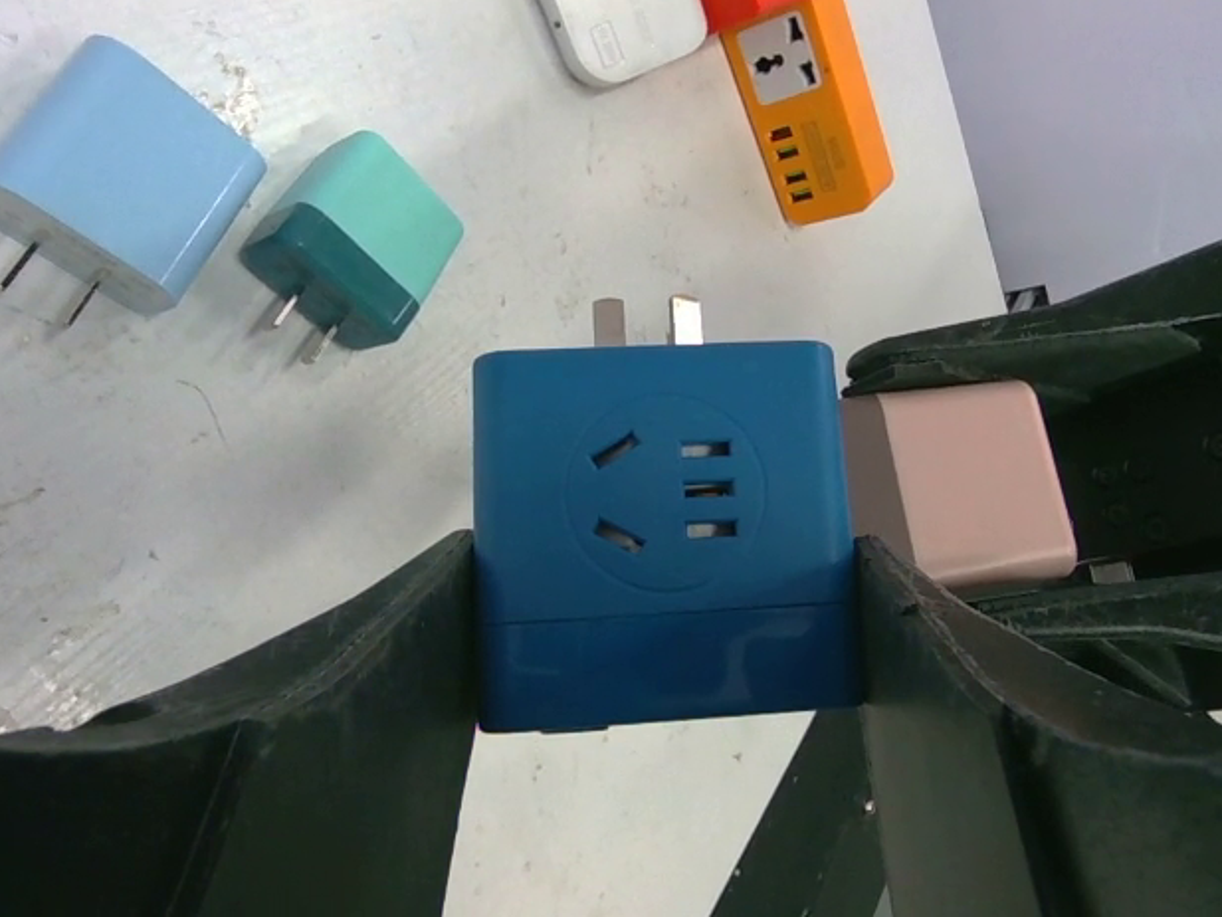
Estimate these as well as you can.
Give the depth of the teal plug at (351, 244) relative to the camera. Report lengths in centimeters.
22.1 centimeters
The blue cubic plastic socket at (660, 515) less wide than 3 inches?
Yes
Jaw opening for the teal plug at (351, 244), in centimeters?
4.9 centimeters
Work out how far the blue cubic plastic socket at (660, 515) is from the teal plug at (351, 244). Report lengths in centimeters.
13.9 centimeters
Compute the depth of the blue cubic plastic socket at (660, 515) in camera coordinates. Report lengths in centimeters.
13.0 centimeters
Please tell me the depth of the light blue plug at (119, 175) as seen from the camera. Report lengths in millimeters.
180 millimeters
